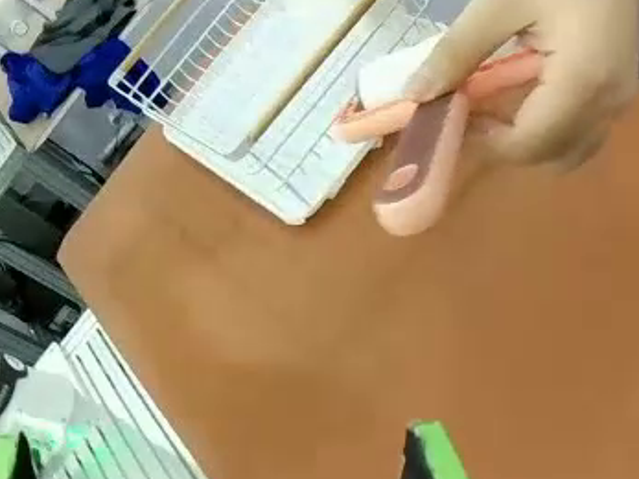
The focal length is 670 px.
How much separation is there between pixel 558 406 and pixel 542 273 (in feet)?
0.41

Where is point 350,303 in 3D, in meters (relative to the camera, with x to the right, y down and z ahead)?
(0.033, 0.065, 0.686)

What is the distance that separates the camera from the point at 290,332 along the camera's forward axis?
0.71 metres

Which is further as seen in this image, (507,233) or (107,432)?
(107,432)

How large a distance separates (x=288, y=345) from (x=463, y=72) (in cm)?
44.2

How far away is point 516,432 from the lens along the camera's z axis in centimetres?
52.2

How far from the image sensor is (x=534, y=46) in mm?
313

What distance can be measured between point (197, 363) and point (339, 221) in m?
0.23

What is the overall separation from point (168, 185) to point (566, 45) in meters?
0.78

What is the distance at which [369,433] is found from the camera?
23.54 inches

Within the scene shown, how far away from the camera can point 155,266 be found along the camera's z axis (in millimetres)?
909

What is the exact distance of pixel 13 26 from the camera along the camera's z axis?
210.1 centimetres

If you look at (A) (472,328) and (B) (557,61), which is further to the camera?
(A) (472,328)

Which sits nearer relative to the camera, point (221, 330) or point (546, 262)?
point (546, 262)

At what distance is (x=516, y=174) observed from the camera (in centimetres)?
65.3

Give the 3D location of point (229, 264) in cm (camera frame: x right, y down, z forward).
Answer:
(-11.2, 3.1, 82.5)

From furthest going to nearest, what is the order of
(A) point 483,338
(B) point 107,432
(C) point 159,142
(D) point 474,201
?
1. (C) point 159,142
2. (B) point 107,432
3. (D) point 474,201
4. (A) point 483,338

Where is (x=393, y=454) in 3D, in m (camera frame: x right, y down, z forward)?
(0.069, 0.190, 0.574)

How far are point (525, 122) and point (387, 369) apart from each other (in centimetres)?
36.3

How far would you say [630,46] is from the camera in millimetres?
291

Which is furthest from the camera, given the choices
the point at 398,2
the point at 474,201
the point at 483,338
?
the point at 398,2

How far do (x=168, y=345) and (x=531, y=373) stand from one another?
456mm

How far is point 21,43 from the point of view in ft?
6.99
